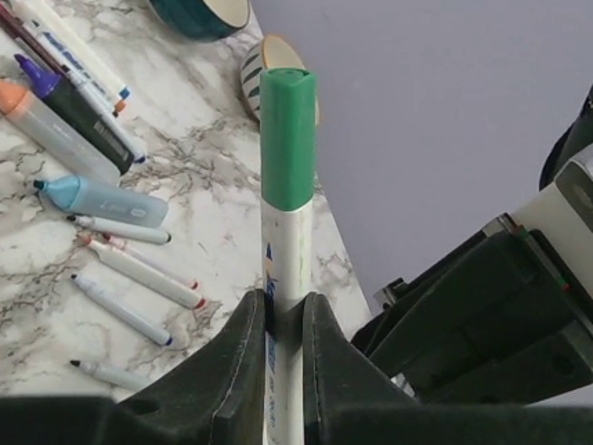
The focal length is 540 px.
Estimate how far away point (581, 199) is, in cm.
18.4
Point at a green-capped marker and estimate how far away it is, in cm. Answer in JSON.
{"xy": [288, 89], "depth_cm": 11.1}
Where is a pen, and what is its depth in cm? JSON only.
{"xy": [137, 322], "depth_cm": 35.5}
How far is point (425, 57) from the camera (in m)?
0.683
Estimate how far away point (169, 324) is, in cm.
39.1
